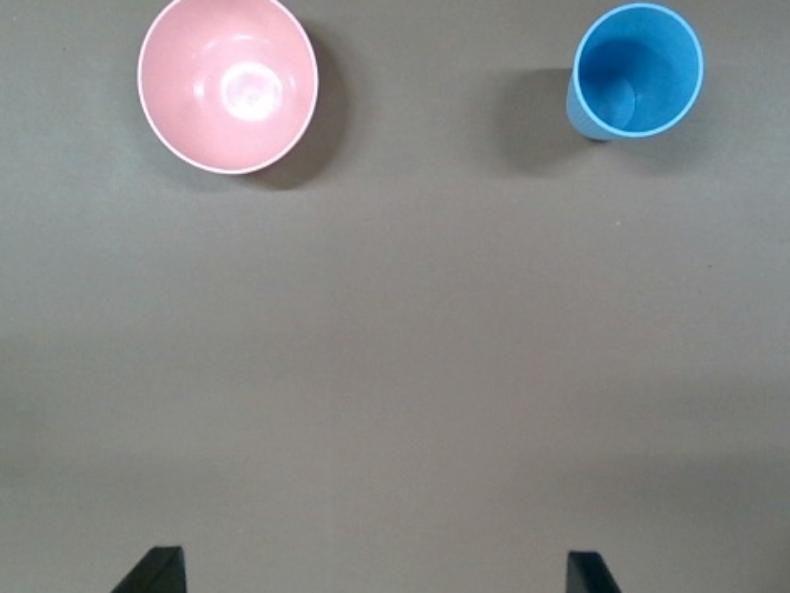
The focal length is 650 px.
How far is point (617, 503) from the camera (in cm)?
56.3
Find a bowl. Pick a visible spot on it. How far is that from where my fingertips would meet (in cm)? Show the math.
Where the fingertips would meet: pixel (382, 565), depth ≈ 16.4 cm
Bowl: pixel (226, 55), depth ≈ 50.8 cm
Ahead = object depth − fingertip depth = 50.8 − 16.4 = 34.4 cm
Right of the fingertips ≈ -14.6 cm
Down from the fingertips ≈ -27.6 cm
Total distance = √(ahead² + right² + down²) = √(34.4² + (-14.6)² + (-27.6)²) = 46.5 cm
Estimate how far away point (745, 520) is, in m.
0.56
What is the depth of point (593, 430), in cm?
55.5
